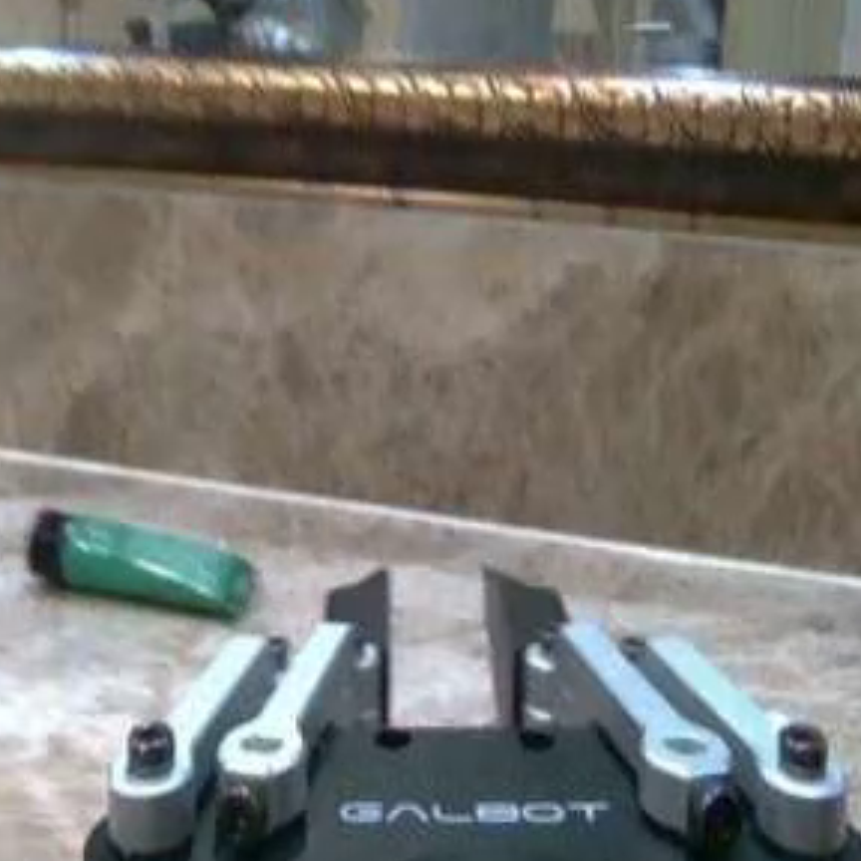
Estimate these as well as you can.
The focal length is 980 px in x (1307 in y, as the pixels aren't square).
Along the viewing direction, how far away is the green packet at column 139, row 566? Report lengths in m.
0.432 m
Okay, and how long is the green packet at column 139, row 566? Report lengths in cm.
10.2 cm
